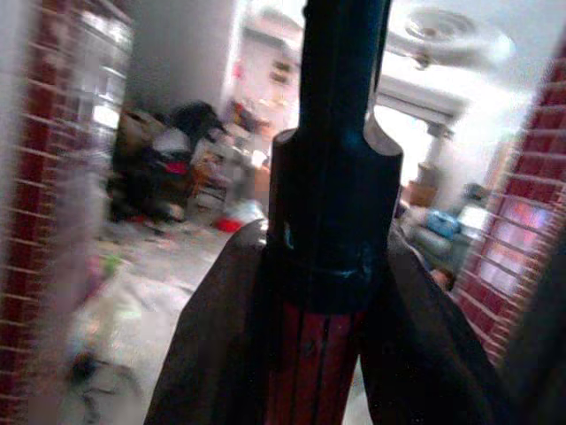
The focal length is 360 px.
farther from viewpoint the surface at (102, 21) vs the surface at (331, 386): The surface at (102, 21).
measured distance the surface at (526, 262) to the surface at (535, 118): 12.7 inches.
the surface at (526, 262) camera range: 28.9 inches.
the surface at (535, 118) depth from viewpoint: 31.3 inches.
range to the surface at (322, 230): 2.4 inches.
the surface at (502, 331) camera range: 29.6 inches.
dist the surface at (502, 331) to the surface at (331, 386): 32.7 inches.
distance from the surface at (322, 230) to the surface at (49, 148): 23.4 inches.
